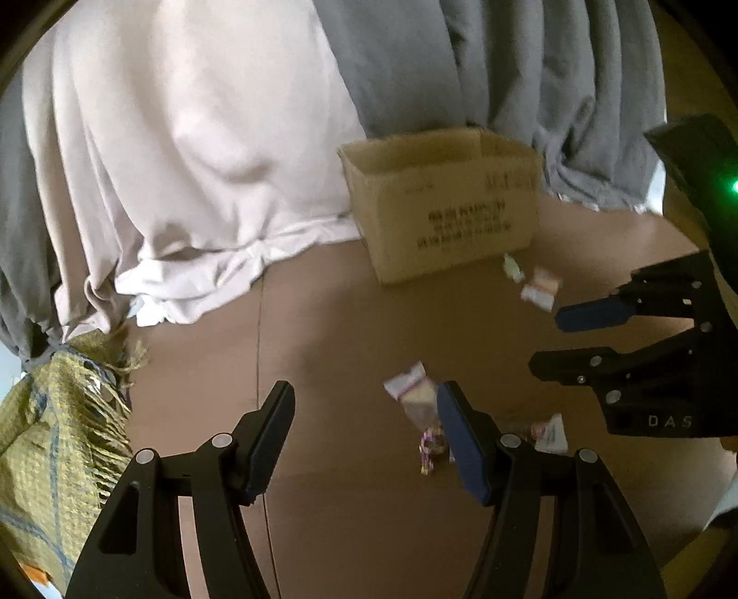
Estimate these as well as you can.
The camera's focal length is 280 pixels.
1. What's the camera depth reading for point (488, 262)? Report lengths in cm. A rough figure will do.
About 36 centimeters
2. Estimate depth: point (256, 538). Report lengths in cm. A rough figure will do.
About 17 centimeters
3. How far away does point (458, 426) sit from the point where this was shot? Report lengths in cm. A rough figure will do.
About 9 centimeters
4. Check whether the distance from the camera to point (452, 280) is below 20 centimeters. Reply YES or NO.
NO
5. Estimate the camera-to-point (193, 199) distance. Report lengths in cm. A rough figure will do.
About 32 centimeters
